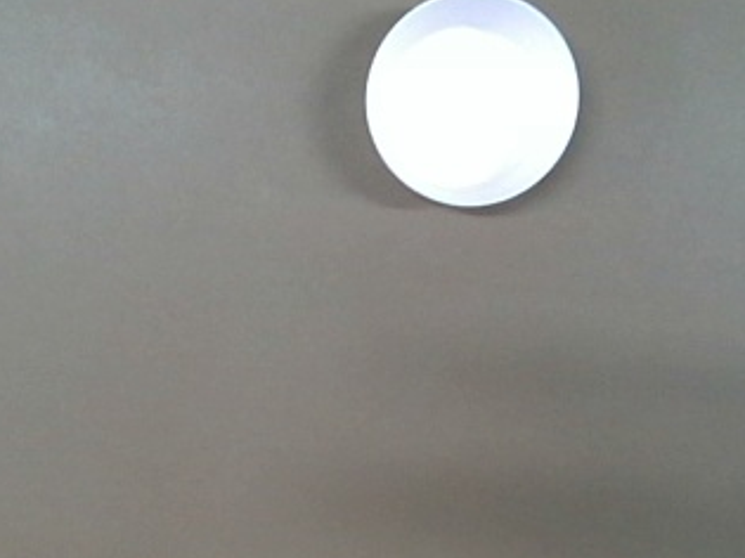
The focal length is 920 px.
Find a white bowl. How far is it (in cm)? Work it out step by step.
Position in the image: (471, 93)
Endpoints: (367, 98), (578, 98)
Size in the image = 578 − 367 = 211 px
Actual size ≈ 12.4 cm
Distance from the camera = focal length × actual size / size in the image = 920 × 12.4 / 211 = 54.1 cm
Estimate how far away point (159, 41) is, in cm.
56.0
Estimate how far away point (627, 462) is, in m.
0.589
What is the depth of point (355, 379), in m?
0.587
